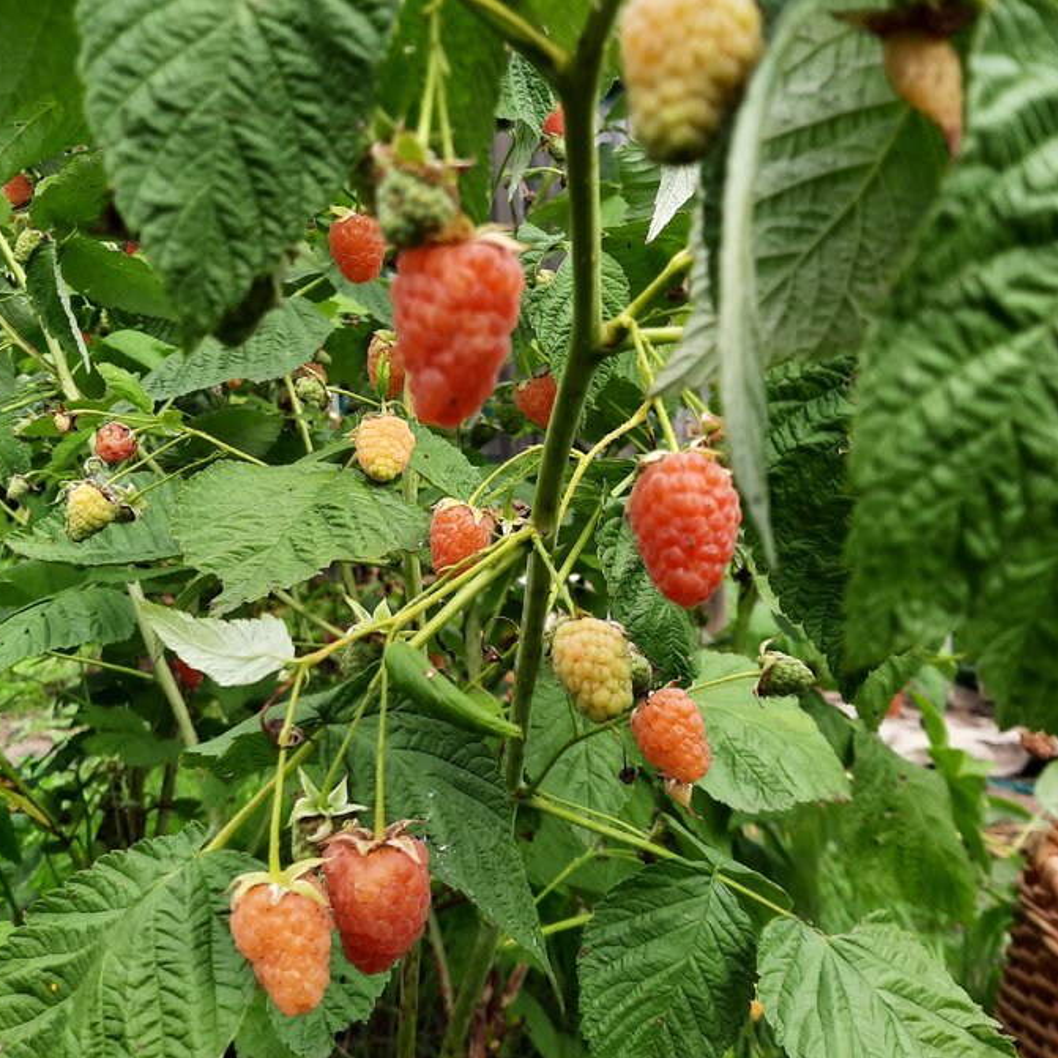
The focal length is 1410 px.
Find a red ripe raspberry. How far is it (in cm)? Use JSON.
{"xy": [456, 322], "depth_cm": 19.8}
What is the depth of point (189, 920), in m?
0.288
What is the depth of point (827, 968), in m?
0.341
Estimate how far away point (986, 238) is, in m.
0.151
